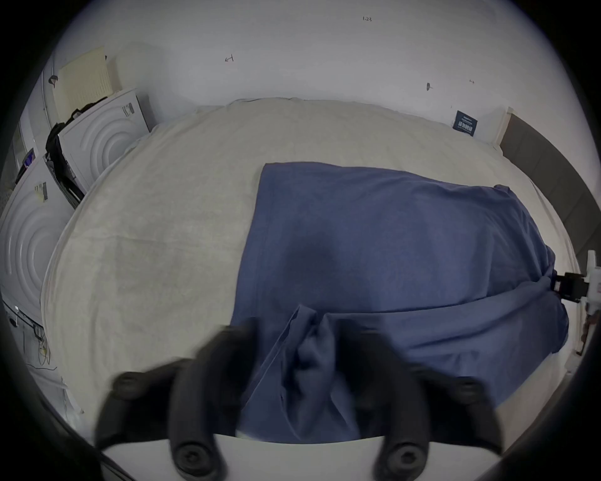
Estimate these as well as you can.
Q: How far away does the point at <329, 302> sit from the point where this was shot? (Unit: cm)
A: 14 cm, roughly.
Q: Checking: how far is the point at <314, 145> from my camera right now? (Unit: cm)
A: That's 29 cm.
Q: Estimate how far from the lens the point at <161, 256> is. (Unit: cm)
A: Its depth is about 16 cm.
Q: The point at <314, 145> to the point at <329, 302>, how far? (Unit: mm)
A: Somewhere around 266 mm.
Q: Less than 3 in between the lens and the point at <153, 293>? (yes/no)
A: No
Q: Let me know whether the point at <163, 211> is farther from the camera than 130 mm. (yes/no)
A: Yes
